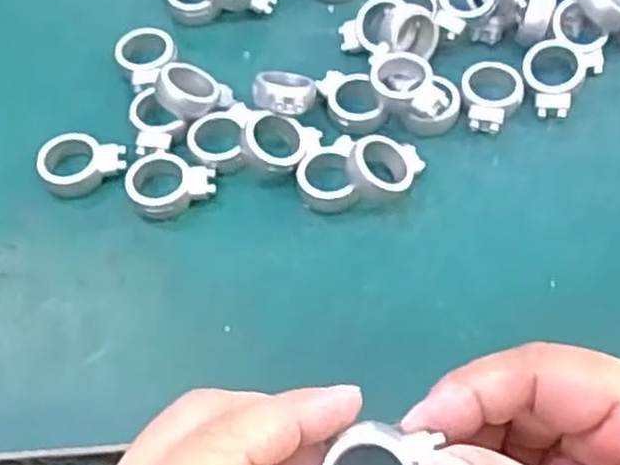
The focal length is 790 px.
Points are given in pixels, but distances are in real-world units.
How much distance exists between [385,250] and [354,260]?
0.49 inches

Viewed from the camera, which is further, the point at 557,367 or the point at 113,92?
the point at 113,92

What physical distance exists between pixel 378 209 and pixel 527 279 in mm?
63

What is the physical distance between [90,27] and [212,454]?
10.03 inches

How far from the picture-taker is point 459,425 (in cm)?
20.4

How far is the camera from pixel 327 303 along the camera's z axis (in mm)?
293

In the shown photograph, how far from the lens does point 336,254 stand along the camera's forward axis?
30.3 cm

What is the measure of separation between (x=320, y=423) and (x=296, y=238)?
0.378 ft

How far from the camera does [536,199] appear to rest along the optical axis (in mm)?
310

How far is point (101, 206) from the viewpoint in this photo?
323mm

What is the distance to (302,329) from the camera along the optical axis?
289 mm

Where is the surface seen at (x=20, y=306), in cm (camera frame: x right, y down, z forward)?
(-10.6, 2.7, 29.8)

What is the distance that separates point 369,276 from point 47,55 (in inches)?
7.43

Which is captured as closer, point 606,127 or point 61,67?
point 606,127

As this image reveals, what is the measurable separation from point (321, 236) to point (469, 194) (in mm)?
62

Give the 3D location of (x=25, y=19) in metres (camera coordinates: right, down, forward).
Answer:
(-0.136, -0.102, 0.389)

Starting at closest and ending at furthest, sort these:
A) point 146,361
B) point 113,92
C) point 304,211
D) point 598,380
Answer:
1. point 598,380
2. point 146,361
3. point 304,211
4. point 113,92

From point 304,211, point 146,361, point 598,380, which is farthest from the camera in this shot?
point 304,211

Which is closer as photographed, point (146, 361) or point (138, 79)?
point (146, 361)

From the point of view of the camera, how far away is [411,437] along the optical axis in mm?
205

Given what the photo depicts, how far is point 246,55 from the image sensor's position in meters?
0.363

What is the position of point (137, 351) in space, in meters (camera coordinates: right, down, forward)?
(-0.062, 0.043, 0.287)

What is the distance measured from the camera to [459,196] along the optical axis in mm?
313
